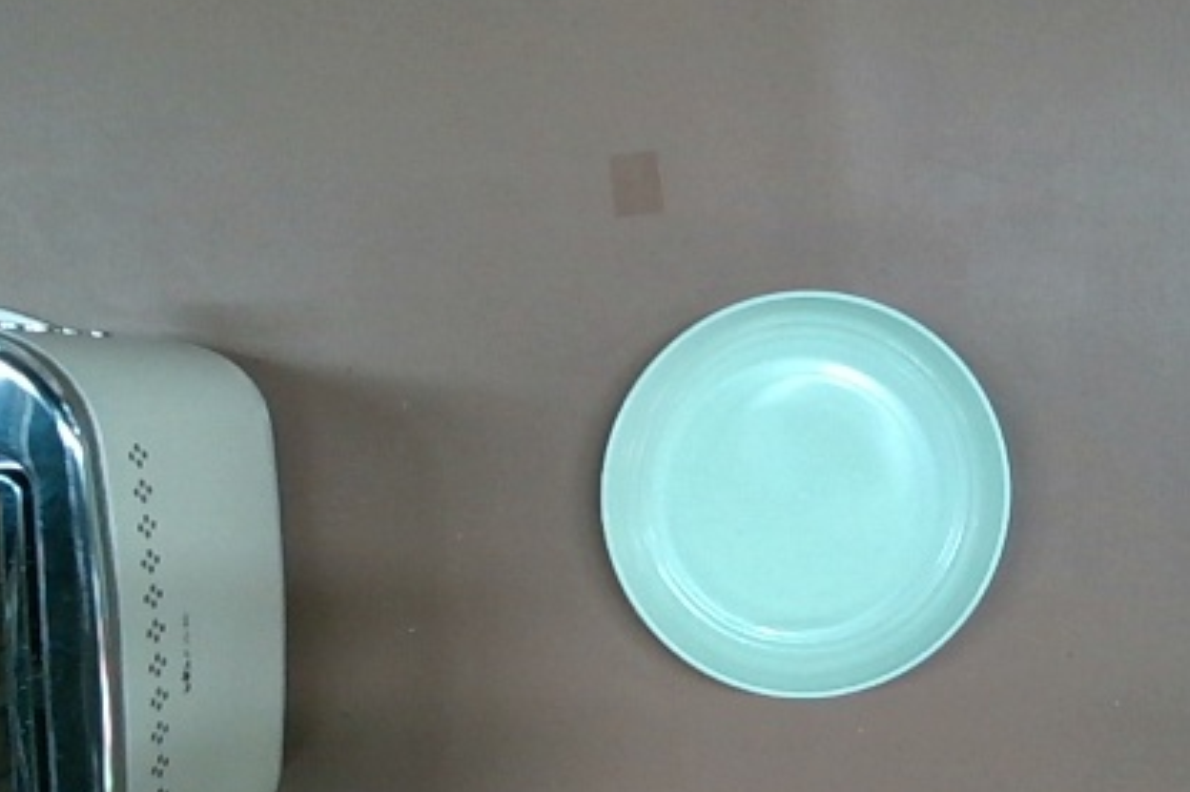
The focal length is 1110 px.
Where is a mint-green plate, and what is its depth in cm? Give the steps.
Pixel: (808, 458)
Edge pixels: (602, 494), (1008, 494)
Size in pixels = 1008 − 602 = 406 px
Actual size ≈ 19.9 cm
Depth = focal length × actual size / size in pixels = 1110 × 19.9 / 406 = 54.4 cm
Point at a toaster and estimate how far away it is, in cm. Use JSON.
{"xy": [44, 533], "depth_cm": 37.3}
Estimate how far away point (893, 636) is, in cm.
55.8
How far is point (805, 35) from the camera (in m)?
0.538
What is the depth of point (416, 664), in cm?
56.7
